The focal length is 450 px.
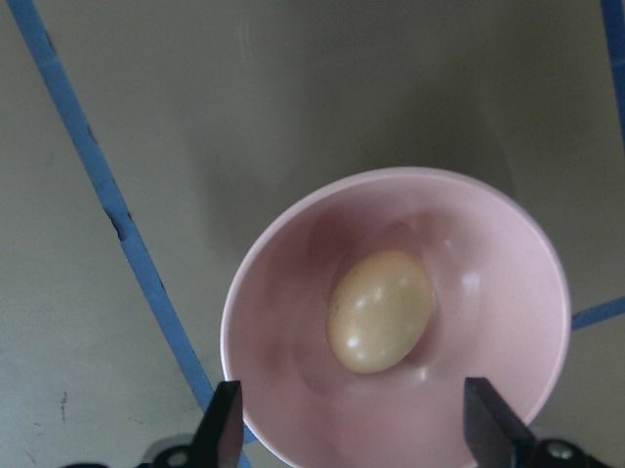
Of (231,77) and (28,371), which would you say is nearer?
(231,77)

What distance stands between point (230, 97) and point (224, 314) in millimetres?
95

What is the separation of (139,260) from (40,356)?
0.072m

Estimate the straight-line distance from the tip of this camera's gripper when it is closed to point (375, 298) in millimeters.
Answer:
49

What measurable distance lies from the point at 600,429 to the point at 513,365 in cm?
11.3

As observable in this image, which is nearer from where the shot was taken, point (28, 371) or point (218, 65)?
point (218, 65)

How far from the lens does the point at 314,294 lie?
0.213 meters

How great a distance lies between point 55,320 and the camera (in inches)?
8.57

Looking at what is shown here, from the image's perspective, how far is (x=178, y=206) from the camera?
207 mm

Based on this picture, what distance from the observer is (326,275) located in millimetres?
213

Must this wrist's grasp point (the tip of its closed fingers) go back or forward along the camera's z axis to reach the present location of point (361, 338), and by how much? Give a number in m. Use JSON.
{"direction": "forward", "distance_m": 0.038}

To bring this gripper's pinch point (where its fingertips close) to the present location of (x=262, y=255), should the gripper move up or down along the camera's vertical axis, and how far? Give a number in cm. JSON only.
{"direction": "up", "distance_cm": 5.0}

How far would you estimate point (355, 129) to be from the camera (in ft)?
0.668

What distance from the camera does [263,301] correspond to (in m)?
0.186

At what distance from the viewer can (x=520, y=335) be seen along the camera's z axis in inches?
7.54

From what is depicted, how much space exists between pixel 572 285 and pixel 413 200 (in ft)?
0.374

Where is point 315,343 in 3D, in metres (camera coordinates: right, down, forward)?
(0.000, 0.053, 0.216)

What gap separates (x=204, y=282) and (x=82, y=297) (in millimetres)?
59

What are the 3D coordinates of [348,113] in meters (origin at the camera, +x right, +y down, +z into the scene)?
(0.014, -0.054, 0.202)

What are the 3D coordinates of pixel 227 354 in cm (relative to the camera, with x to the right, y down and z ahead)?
(-3.3, 4.5, 16.7)

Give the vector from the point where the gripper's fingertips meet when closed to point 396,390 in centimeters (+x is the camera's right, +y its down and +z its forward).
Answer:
(2.7, 1.8, 5.8)

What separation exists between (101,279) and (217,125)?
92mm

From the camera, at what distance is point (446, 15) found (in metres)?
0.194

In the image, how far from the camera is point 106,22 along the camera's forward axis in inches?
7.34

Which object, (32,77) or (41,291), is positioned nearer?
(32,77)
